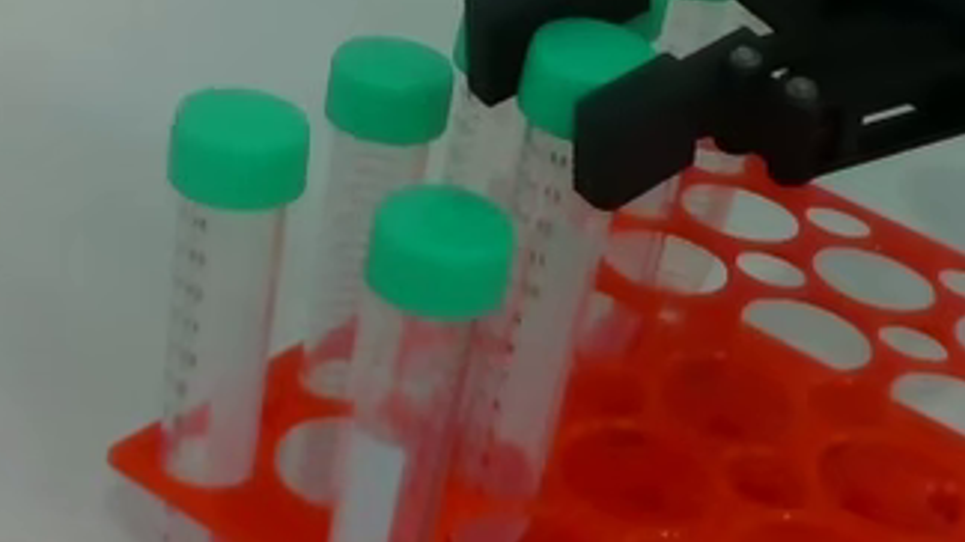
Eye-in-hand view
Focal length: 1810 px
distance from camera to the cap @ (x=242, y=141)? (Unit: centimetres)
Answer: 26.3
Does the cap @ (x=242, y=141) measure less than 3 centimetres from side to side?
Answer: yes
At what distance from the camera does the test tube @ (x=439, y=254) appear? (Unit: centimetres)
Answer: 25.0
